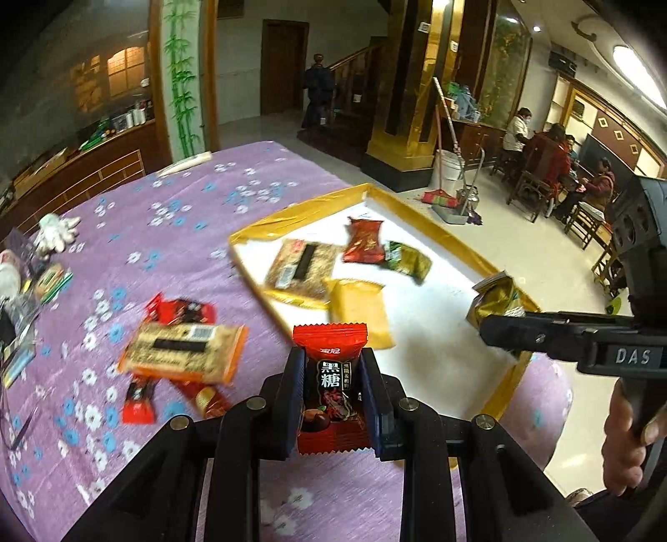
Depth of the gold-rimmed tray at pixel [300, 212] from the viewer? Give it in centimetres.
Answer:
It's 33.5cm away.
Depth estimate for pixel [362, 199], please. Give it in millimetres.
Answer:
Approximately 390mm.
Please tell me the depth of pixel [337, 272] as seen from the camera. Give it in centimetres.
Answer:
I'd say 30.5cm.
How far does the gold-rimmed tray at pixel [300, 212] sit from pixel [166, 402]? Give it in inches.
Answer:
It comes to 11.0in.
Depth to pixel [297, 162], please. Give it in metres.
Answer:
The camera is 0.531m from pixel [297, 162].
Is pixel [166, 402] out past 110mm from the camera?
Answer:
Yes.
